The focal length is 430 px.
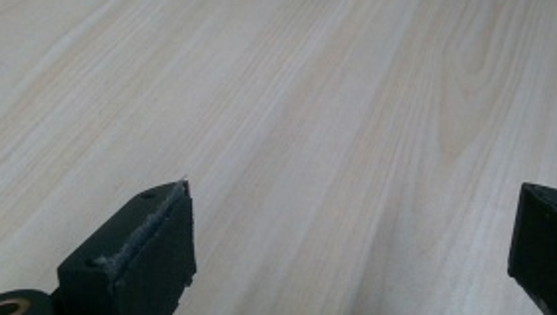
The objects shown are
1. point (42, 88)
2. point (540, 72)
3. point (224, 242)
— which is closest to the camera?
point (224, 242)

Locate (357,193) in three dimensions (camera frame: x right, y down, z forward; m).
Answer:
(0.029, 0.013, 0.153)

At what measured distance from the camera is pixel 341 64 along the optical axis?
0.616 ft

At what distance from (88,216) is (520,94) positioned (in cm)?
18.1

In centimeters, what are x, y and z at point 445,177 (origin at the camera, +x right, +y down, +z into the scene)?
(6.4, 0.8, 15.9)

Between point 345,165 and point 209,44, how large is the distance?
3.15 inches

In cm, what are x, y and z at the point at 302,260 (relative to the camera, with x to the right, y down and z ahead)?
(0.8, 3.4, 13.9)

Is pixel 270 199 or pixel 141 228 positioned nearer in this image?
pixel 141 228

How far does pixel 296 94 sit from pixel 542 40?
0.432ft

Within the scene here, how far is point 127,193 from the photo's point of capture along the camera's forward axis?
14.9 centimetres

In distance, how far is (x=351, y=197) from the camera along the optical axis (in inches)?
6.00

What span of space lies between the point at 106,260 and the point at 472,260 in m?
0.122

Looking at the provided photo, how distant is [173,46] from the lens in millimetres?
187

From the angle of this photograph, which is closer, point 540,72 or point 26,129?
point 26,129

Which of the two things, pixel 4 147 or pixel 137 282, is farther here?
pixel 4 147

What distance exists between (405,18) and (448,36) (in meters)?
0.023

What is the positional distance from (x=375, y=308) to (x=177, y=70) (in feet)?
0.391

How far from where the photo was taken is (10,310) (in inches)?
2.47

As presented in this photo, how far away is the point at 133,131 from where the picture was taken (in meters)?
0.162

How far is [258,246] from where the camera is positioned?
14.1cm

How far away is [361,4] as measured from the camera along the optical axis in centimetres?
21.0

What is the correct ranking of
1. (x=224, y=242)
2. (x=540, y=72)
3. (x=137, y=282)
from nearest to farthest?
(x=137, y=282) → (x=224, y=242) → (x=540, y=72)

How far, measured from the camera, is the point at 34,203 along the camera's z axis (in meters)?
0.145
